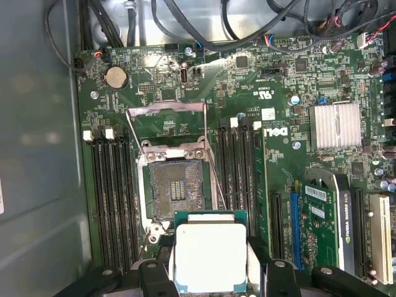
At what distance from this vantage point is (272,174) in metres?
0.25

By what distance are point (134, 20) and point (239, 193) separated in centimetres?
20.8

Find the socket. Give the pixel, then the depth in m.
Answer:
[174, 189], 0.242 m

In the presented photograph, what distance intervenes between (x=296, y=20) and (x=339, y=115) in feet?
0.36

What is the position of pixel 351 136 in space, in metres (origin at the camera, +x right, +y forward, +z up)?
(0.149, 0.235, 0.015)

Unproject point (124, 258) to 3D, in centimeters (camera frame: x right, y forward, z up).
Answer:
(-7.4, 24.5, -10.8)

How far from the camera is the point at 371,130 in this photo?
9.66 inches

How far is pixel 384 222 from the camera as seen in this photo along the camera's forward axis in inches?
9.21

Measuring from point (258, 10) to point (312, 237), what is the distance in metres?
0.23

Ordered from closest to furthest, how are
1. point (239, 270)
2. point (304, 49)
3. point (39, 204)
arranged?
point (239, 270) < point (39, 204) < point (304, 49)

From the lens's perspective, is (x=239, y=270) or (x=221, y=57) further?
(x=221, y=57)

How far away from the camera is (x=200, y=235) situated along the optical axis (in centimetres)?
13.8

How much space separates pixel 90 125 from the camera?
0.24 meters

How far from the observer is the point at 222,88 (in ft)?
0.79

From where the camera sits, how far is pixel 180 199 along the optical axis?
24.2 cm

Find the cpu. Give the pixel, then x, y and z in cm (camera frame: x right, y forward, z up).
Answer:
[210,256], at (0.7, 13.8, -5.9)

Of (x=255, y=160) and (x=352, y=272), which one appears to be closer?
(x=352, y=272)

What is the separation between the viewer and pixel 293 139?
245 millimetres

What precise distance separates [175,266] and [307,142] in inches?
7.09
